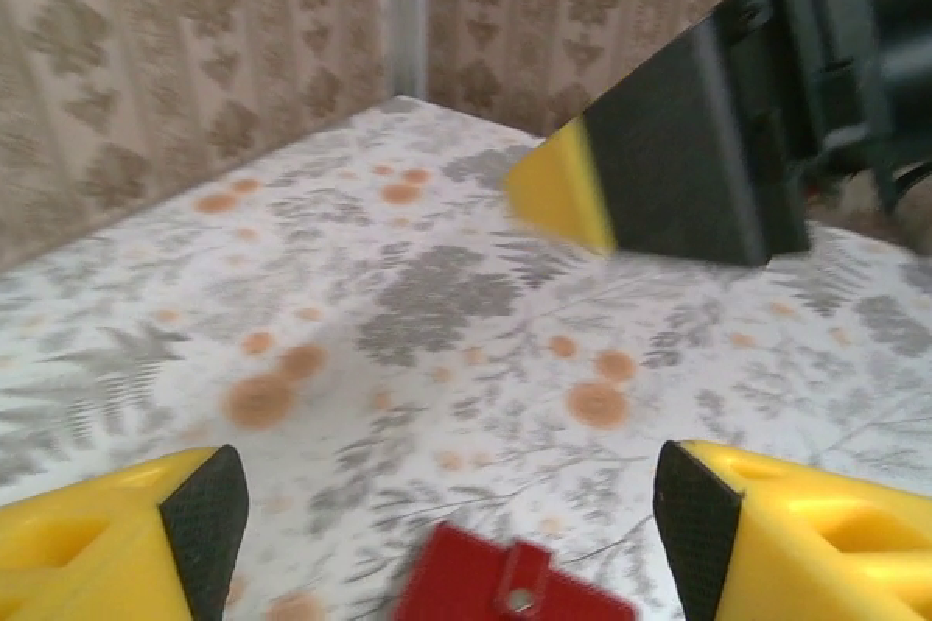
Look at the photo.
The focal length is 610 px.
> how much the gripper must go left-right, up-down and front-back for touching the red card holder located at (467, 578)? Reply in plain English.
The TCP reaches the red card holder located at (467, 578) after a tool-frame translation of 0.4 inches to the right, 7.6 inches down and 4.7 inches forward.
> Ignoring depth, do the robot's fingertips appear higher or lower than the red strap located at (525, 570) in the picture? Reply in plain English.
In the picture, the robot's fingertips appear higher than the red strap located at (525, 570).
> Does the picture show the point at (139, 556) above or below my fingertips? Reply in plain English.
In the picture, the point at (139, 556) is below the fingertips.
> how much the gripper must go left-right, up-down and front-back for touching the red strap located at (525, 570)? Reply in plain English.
The TCP reaches the red strap located at (525, 570) after a tool-frame translation of 1.5 inches to the right, 7.5 inches down and 4.8 inches forward.
